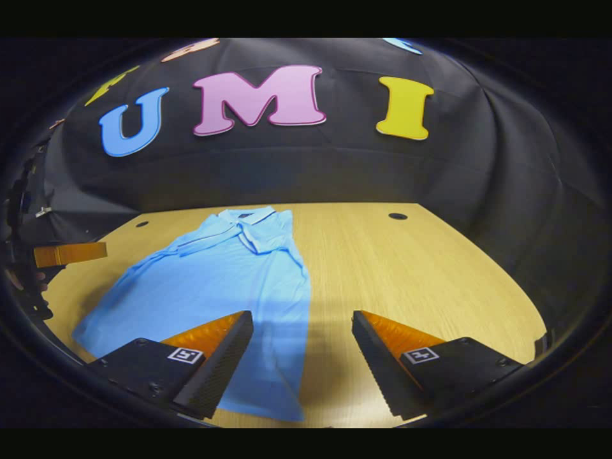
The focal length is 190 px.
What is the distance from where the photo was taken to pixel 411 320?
0.667 feet

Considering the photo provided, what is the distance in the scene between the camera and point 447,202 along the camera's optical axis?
1.952 ft

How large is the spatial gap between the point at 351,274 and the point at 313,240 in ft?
0.485

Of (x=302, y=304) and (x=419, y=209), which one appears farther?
(x=419, y=209)

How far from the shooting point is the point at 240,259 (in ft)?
1.206

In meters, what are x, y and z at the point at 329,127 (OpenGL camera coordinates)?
(0.067, 0.333, -0.469)

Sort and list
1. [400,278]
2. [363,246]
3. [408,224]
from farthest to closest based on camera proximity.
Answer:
[408,224] → [363,246] → [400,278]

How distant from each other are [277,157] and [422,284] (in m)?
0.527

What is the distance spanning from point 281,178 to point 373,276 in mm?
450

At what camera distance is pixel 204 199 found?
2.112 feet

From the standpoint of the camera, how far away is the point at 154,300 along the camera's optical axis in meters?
0.231

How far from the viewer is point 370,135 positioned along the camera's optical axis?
0.483 meters

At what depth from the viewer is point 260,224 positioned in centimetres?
52.6

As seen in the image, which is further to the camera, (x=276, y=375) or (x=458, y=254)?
(x=458, y=254)

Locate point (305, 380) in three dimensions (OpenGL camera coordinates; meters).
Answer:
(0.000, -0.179, -0.140)

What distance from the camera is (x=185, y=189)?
601 millimetres

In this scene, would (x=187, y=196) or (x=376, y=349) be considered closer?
(x=376, y=349)

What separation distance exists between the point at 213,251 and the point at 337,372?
1.211ft

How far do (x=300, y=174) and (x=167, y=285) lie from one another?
1.670 feet

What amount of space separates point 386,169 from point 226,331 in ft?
2.121

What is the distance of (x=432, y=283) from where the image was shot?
10.44 inches

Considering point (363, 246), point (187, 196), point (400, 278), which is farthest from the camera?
point (187, 196)

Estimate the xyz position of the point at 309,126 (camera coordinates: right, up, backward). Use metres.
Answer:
(0.012, 0.333, -0.468)
